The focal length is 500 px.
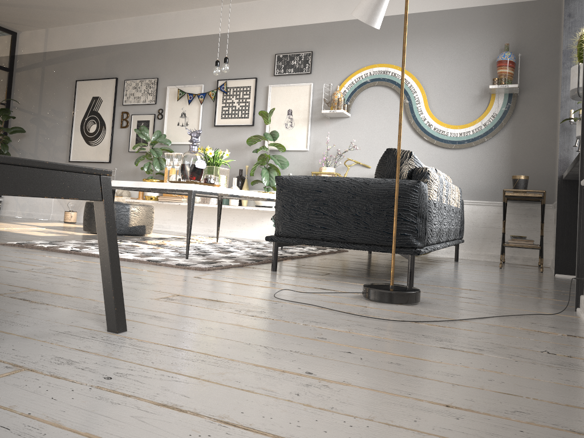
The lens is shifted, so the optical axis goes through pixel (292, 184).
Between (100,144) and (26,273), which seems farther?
(100,144)

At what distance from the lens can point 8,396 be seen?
929mm

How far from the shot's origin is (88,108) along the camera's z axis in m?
7.45

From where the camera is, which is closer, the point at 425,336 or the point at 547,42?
the point at 425,336

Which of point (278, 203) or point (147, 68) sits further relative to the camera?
point (147, 68)

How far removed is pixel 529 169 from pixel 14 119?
7.58 metres

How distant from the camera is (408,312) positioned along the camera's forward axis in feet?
6.59

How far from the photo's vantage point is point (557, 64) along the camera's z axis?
490cm

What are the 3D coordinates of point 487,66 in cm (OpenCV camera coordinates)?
(200, -121, 518)

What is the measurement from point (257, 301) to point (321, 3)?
4.79m

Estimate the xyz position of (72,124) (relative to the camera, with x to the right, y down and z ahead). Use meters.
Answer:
(-3.29, -0.91, 7.55)

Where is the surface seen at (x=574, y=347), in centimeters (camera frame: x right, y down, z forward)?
(89, 51, 160)

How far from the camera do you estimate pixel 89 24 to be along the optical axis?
7.60 metres

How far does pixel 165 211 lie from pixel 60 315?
17.3 feet

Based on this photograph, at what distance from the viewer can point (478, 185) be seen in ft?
16.8

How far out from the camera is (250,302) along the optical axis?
2.00 metres

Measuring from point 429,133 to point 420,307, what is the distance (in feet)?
11.4

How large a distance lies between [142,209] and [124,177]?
1.94 metres

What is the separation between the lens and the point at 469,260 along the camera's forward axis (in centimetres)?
492

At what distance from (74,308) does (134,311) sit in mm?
196

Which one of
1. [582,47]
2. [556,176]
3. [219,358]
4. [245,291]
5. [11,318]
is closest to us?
[219,358]

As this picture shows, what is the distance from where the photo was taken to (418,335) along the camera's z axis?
1614 mm

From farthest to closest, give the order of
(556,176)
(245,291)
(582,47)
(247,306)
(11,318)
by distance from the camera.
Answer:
(556,176), (582,47), (245,291), (247,306), (11,318)
